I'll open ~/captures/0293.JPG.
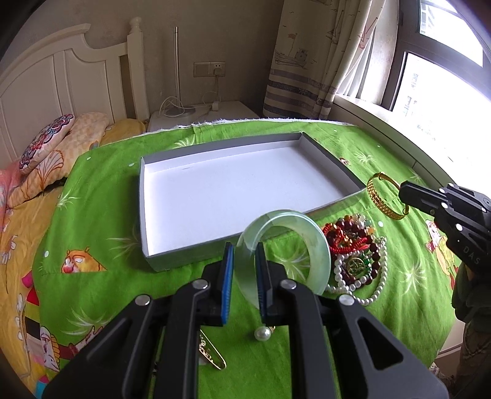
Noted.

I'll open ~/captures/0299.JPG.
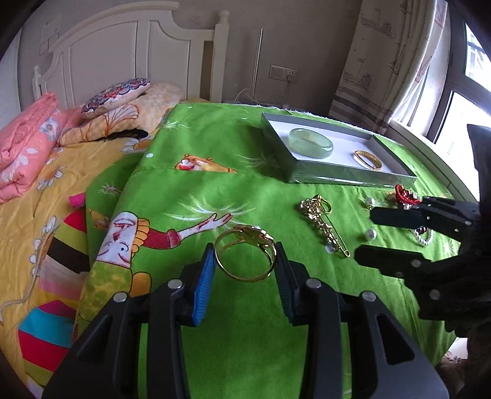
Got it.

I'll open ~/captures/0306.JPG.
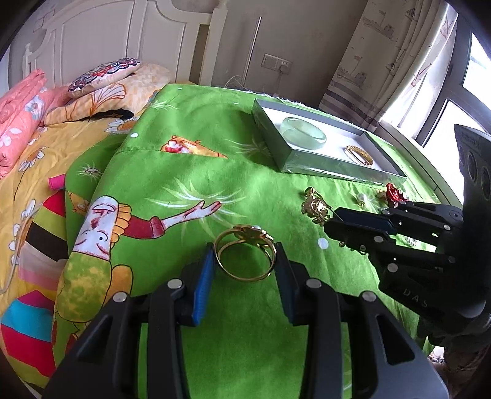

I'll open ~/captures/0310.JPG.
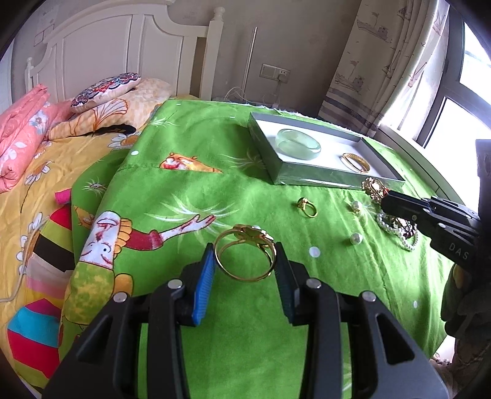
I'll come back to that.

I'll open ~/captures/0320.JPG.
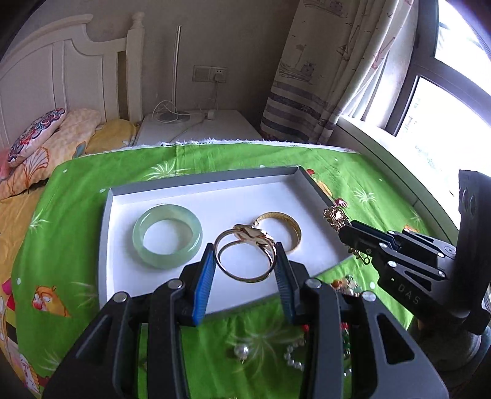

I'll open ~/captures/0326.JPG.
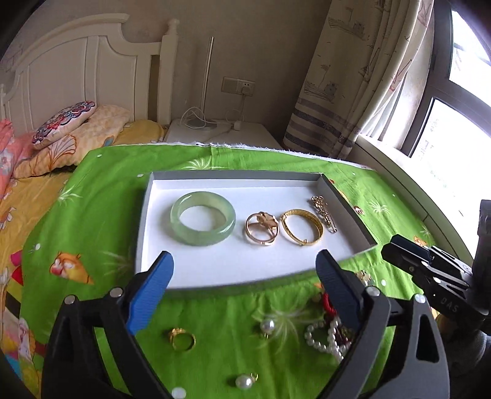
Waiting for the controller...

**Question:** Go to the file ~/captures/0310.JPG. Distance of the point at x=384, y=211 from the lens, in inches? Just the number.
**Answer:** 5.9

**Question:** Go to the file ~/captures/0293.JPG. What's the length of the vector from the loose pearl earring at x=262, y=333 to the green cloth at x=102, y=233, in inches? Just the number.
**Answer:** 8.3

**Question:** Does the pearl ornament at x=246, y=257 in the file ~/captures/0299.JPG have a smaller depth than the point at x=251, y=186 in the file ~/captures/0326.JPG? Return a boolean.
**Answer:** True

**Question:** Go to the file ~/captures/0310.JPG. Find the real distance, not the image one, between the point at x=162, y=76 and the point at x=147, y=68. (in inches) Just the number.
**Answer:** 4.4

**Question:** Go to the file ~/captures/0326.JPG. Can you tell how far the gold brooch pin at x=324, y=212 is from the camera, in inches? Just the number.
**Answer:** 11.1

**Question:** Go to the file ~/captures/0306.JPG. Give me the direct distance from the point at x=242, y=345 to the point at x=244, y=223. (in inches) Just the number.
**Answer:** 3.7

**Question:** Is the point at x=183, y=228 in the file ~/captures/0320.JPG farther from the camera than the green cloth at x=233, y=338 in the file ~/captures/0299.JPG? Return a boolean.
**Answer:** True

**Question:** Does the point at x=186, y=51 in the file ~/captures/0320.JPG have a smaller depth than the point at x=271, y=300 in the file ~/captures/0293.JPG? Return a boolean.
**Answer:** False

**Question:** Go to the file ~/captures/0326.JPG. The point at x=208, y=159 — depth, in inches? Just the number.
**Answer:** 13.4

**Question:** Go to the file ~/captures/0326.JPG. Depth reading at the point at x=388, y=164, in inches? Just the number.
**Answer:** 19.0

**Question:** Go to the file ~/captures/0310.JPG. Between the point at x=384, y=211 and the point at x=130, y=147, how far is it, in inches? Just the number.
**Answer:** 24.8

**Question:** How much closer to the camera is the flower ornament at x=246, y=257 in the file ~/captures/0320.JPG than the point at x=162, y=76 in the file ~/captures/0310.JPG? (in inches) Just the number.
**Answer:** 24.1

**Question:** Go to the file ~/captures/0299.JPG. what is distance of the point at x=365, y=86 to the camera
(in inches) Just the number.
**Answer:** 26.2

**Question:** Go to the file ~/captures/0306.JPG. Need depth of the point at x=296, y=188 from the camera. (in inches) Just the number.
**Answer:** 7.9

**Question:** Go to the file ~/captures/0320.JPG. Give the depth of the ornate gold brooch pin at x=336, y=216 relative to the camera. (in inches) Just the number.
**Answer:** 7.1

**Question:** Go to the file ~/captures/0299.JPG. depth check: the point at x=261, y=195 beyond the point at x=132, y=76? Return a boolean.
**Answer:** False

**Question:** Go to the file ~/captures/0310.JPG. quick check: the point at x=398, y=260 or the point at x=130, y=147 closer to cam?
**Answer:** point at x=398, y=260

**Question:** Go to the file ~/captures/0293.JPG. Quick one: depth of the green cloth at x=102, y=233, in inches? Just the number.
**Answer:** 7.2

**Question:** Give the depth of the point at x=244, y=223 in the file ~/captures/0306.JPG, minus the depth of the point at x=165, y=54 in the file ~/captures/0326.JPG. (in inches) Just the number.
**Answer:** -18.9

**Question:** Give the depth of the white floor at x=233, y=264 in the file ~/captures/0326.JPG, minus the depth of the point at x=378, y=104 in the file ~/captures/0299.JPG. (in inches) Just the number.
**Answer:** -18.0

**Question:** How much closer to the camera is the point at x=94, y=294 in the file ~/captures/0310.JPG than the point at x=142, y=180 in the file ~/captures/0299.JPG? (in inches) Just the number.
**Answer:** 3.9

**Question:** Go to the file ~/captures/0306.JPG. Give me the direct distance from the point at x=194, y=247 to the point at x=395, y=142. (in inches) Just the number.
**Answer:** 33.1

